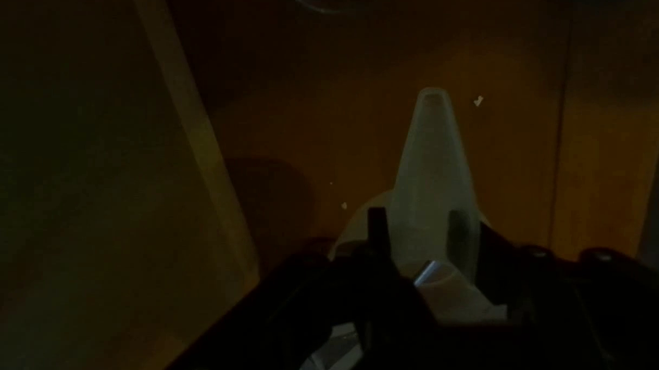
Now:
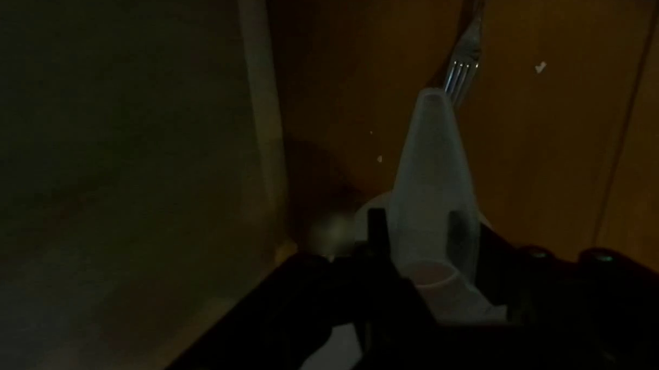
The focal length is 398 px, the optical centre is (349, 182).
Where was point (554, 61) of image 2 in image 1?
[490, 94]
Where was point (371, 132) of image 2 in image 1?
[330, 183]
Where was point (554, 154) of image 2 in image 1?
[503, 172]
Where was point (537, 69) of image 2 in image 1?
[476, 103]
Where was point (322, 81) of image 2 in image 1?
[271, 143]
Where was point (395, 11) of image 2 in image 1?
[333, 69]
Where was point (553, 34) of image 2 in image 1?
[484, 71]
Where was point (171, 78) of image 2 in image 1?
[124, 196]
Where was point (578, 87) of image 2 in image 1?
[513, 112]
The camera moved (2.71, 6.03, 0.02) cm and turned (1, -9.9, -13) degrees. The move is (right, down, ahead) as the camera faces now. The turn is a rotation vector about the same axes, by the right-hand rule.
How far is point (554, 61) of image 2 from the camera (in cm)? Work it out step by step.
Same point in image 1: (490, 94)
Lens distortion: small
Corrected for the turn = (490, 94) rotated by (-1, 9.9, 13) degrees = (590, 139)
Disparity in y = 139 − 61 = 78 px
Pixels from centre = 139 − 182 = -43 px
Depth = (focal length × move down − pixels from centre × move ahead) / disparity = (398 × 6.03 − (-43) × 0.02) / 78 = (2399.94 − (-0.86)) / 78 = 2400.8 / 78 = 30.8 cm
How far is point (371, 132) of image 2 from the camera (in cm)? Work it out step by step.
Same point in image 1: (330, 183)
Lens distortion: small
Corrected for the turn = (330, 183) rotated by (-1, 9.9, 13) degrees = (398, 193)
Disparity in y = 193 − 132 = 61 px
Pixels from centre = 193 − 182 = 11 px
Depth = (focal length × move down − pixels from centre × move ahead) / disparity = (398 × 6.03 − 11 × 0.02) / 61 = (2399.94 − 0.22) / 61 = 2399.72 / 61 = 39.3 cm
